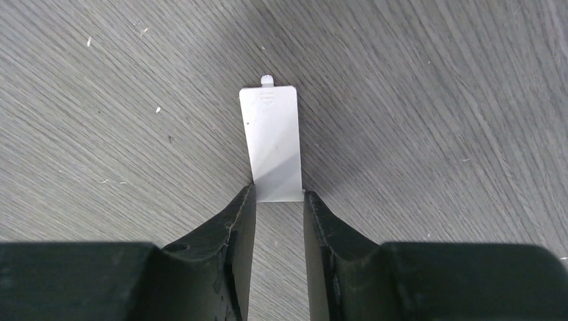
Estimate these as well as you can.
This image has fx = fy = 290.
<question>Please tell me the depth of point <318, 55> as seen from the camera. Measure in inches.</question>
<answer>4.5 inches</answer>
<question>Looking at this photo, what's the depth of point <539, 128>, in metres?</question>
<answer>0.130 metres</answer>
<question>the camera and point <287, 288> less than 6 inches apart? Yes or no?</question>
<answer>no</answer>
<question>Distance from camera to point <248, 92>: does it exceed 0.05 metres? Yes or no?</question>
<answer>yes</answer>
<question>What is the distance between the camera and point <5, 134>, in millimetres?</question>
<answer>134 millimetres</answer>
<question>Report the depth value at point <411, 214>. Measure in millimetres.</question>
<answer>160 millimetres</answer>
